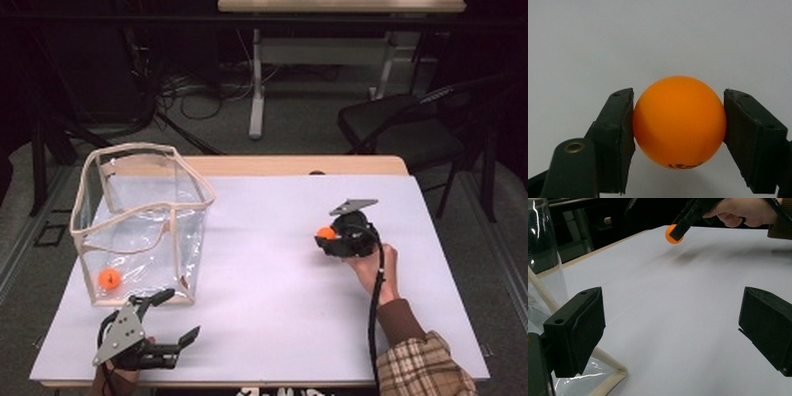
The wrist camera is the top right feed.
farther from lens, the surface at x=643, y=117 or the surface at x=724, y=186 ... The surface at x=724, y=186.
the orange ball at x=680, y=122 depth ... 8.3cm.
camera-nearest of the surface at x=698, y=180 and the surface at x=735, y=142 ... The surface at x=735, y=142.
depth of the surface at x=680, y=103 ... 8.4cm.
